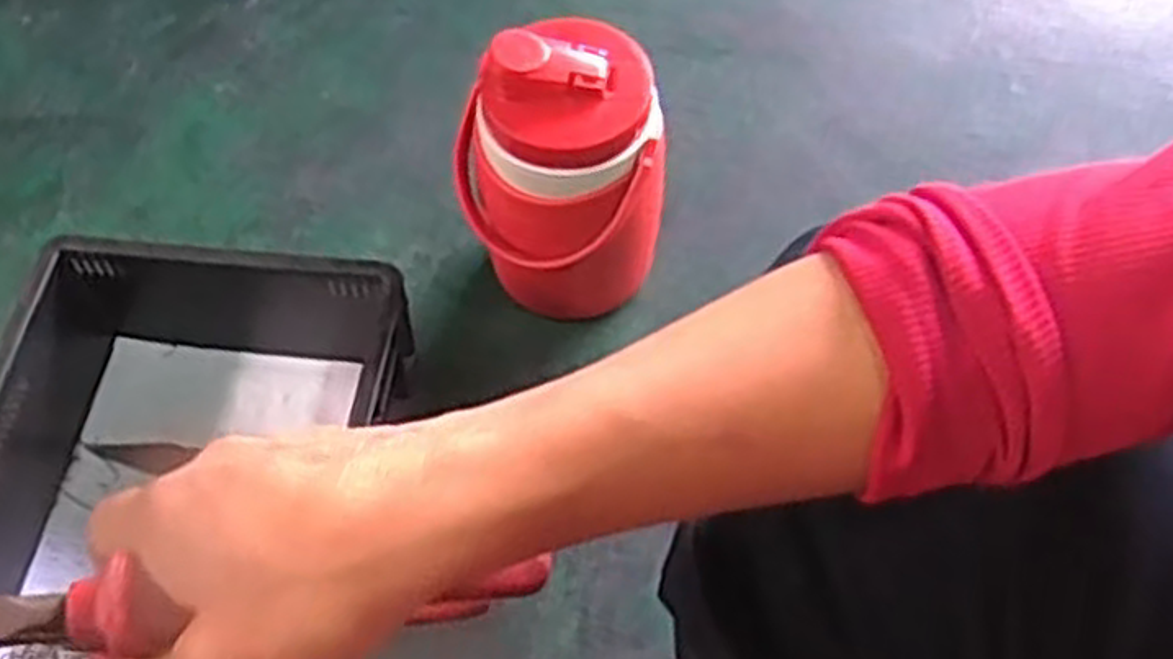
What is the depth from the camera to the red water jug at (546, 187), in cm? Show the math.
Edge pixels: (559, 17), (559, 321)
Actual span across the line of sight: about 21.2 cm
Apparent span = 321 - 17 = 304 px
Focal length: about 1140 px
Depth = focal length * actual span / apparent span = 1140 * 21.2 / 304 = 79.5 cm
